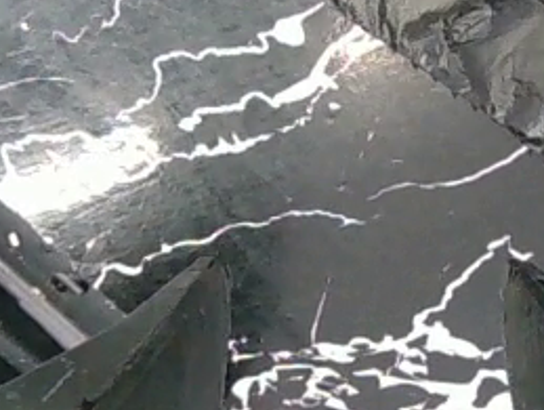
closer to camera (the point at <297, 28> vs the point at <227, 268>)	The point at <297, 28>
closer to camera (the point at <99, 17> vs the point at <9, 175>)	The point at <99, 17>
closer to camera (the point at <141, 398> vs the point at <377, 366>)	The point at <141, 398>
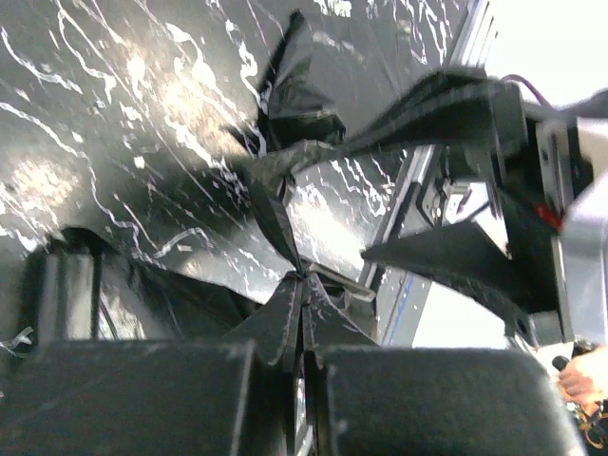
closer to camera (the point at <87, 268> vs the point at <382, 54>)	The point at <87, 268>
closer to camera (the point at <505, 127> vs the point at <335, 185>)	The point at <505, 127>
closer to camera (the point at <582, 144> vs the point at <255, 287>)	The point at <582, 144>
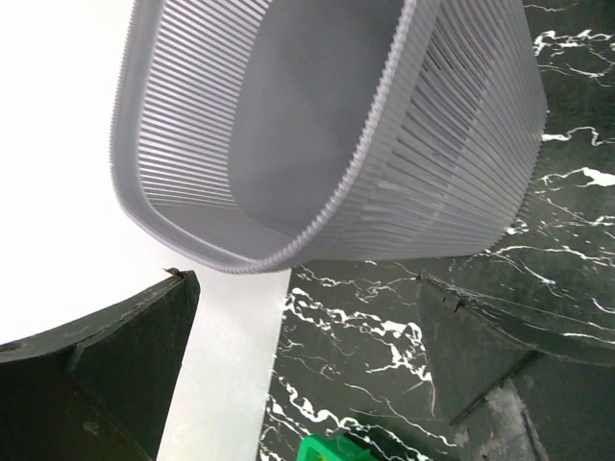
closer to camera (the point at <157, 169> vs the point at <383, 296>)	The point at <157, 169>
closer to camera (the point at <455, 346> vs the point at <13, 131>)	The point at <455, 346>
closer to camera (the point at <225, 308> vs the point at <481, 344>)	The point at <481, 344>
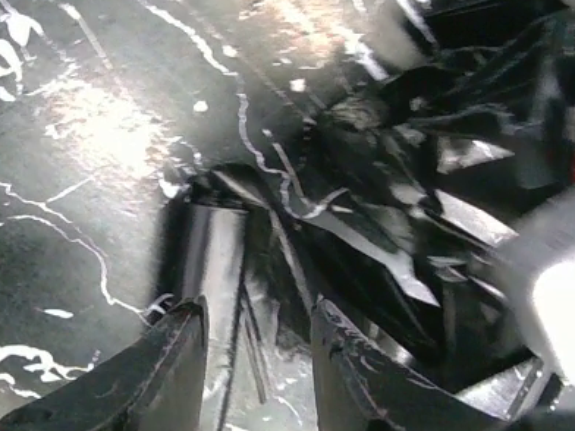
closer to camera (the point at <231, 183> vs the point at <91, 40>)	The point at <91, 40>
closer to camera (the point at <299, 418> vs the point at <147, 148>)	The point at <147, 148>
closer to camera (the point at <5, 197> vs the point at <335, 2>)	The point at <5, 197>
